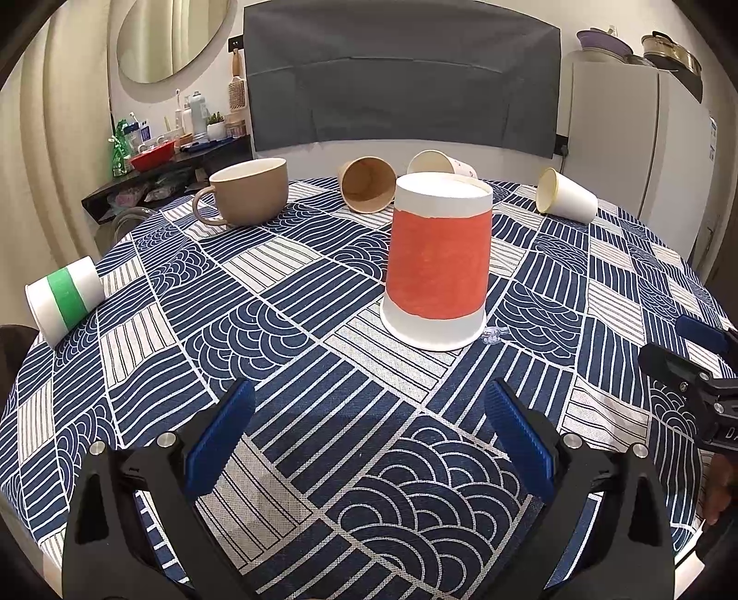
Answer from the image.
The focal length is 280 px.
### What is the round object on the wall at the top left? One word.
Mirror

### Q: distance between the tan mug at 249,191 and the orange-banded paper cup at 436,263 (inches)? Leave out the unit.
9.4

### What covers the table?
A blue and white patterned tablecloth

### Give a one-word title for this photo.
Cups

